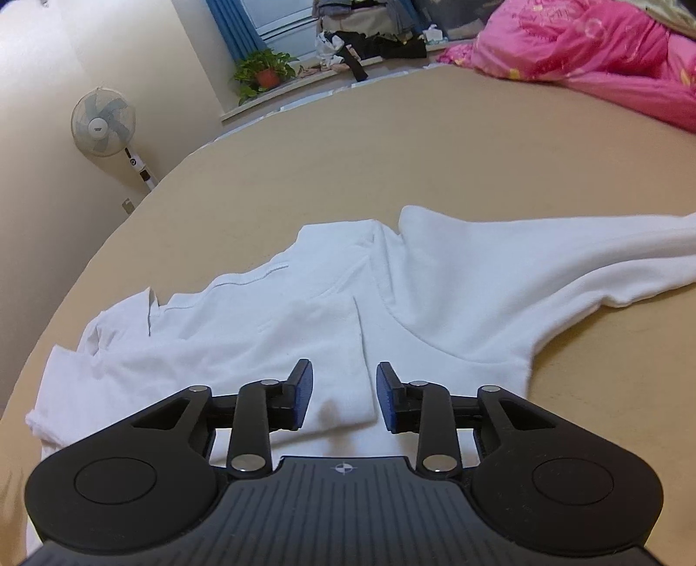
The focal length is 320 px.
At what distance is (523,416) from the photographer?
7.7cm

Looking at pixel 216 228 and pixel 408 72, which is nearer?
pixel 216 228

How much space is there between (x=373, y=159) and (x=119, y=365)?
1.454ft

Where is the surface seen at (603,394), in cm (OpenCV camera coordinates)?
(15.3, 6.0, 14.2)

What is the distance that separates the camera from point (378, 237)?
10.77 inches

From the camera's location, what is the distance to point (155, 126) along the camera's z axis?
5.250 feet

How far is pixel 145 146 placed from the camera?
1666 millimetres

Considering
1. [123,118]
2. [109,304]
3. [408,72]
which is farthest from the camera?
[123,118]

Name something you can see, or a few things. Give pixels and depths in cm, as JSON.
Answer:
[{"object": "white long-sleeved shirt", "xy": [304, 322], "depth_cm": 23.7}]

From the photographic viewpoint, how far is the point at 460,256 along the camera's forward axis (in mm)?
239

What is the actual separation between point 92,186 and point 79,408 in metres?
1.913

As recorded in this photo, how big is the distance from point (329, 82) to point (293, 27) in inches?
33.65

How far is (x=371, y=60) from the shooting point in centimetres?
144.5

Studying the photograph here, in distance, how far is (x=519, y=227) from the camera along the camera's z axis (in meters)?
0.239

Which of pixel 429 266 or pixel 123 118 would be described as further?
pixel 123 118

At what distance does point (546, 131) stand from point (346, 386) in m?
0.484

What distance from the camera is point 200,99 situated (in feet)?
5.129

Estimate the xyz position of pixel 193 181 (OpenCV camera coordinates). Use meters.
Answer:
(-0.422, -0.308, 0.791)
